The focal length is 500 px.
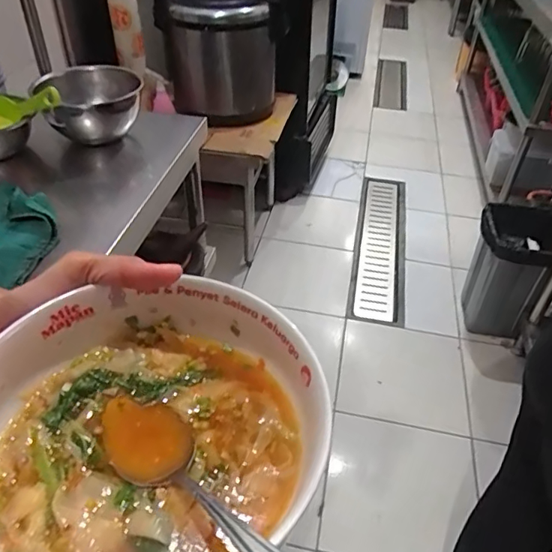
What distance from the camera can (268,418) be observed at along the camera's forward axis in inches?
10.27

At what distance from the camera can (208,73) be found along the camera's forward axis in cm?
184.1

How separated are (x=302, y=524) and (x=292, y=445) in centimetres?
115.5

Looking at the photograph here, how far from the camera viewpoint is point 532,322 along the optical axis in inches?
69.12

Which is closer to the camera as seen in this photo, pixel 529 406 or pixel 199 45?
pixel 529 406

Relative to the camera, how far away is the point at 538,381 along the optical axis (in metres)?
0.728

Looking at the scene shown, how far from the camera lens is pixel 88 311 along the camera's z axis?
0.284 m

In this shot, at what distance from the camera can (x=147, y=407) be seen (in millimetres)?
266

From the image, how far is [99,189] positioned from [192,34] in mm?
991

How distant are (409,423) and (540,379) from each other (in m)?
0.883

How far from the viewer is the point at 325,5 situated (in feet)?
7.997

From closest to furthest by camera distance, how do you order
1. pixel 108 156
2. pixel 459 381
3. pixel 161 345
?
pixel 161 345
pixel 108 156
pixel 459 381

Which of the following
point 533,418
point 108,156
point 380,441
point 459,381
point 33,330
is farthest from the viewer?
point 459,381

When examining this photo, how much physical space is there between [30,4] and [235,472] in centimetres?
107.1

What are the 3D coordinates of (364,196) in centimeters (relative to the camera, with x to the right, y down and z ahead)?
(46.8, -42.0, 266.3)

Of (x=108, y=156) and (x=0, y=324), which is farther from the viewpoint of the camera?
(x=108, y=156)

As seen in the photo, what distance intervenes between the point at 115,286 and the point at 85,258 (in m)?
0.023

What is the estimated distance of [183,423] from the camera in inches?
10.22

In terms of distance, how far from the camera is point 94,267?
0.280 meters

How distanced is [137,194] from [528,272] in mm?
1265

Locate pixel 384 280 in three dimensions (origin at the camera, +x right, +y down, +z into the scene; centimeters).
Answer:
(48.7, 1.9, 225.3)

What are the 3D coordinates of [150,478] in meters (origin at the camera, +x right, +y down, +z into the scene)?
(-0.059, 0.095, 0.235)

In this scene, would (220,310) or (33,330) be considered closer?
(33,330)
